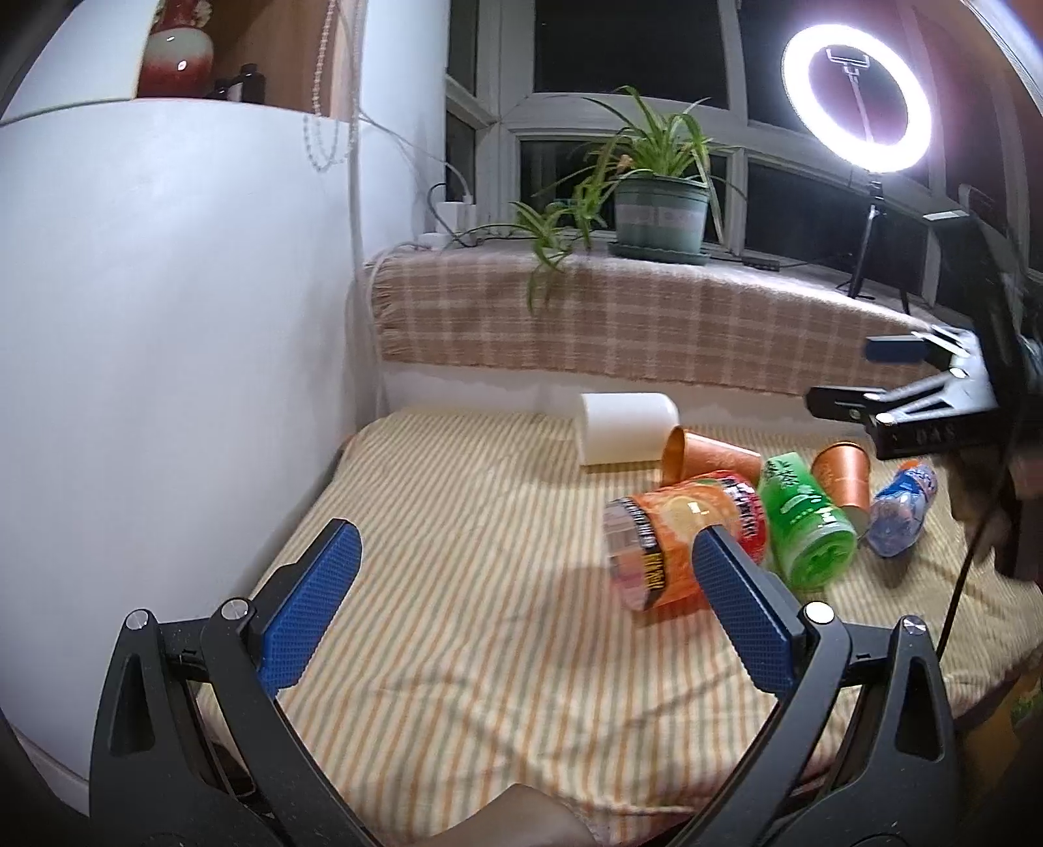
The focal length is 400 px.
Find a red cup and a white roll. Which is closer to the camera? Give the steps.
Red cup: pixel (717, 459), depth: about 31.6 cm
White roll: pixel (626, 430), depth: about 37.5 cm
Depths: 31.6 < 37.5
Closer to the camera: red cup
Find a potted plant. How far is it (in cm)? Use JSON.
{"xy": [659, 209], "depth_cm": 45.6}
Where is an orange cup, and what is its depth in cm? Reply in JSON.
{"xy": [672, 554], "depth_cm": 21.4}
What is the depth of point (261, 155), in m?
0.261
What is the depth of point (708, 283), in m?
0.398
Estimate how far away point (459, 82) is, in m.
0.800
